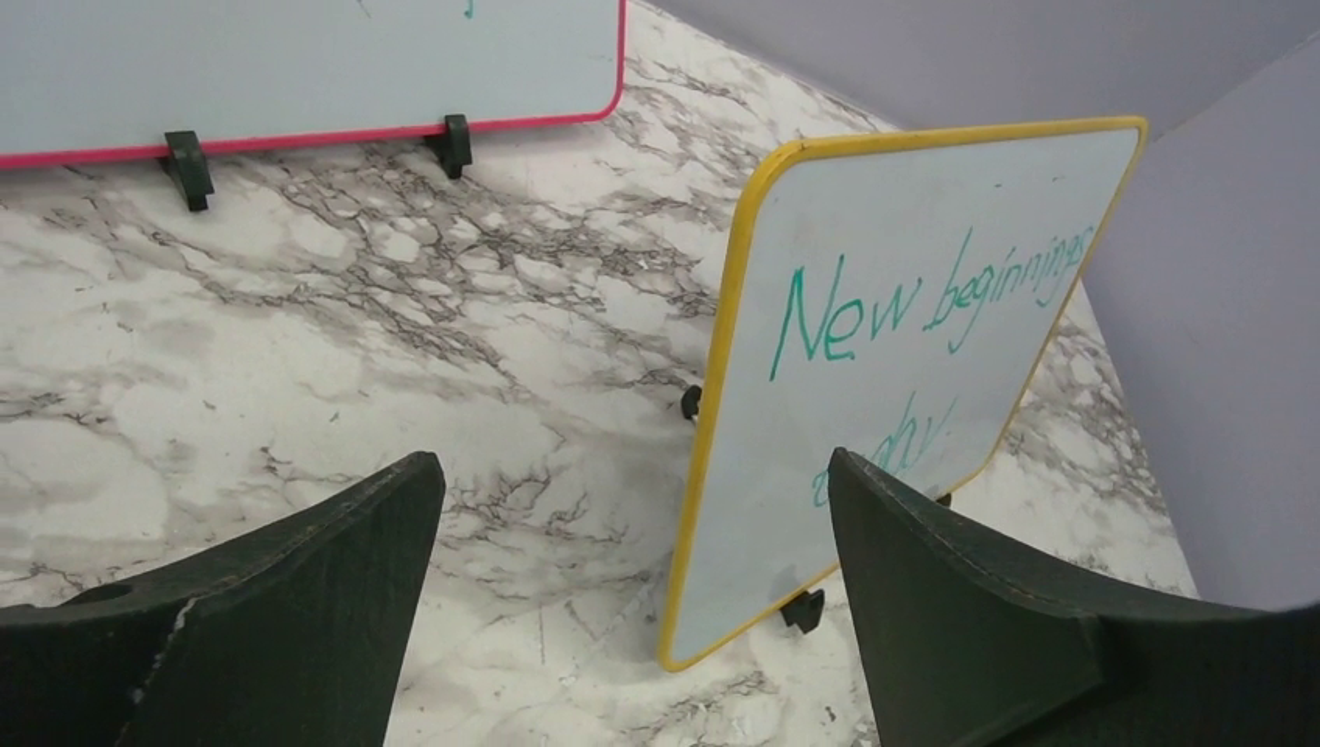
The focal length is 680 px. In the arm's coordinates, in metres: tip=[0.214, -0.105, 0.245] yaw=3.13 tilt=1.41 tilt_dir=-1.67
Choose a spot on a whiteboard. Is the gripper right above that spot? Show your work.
Whiteboard: at (914, 237)
Spot straight below the gripper: (422, 627)
Error right in the image ≈ 0.143 m
Error up in the image ≈ 0.141 m
Image right, in the arm's axes = (cos(yaw), sin(yaw)) = (cos(3.13), sin(3.13)) = (-1.000, 0.012)
Image up, in the arm's axes = (-sin(yaw), cos(yaw)) = (-0.012, -1.000)
Move = error right · image right + error up · image up = 0.143 · (-1.000, 0.012) + 0.141 · (-0.012, -1.000) = (-0.145, -0.139) m
New position = tip + move = (0.214, -0.105) + (-0.145, -0.139) = (0.069, -0.244) m
Distance to move = √((-0.145)² + (-0.139)²) = 0.201 m
Lined up (within 0.02 m)? 0.201 ≥ 0.02, so no
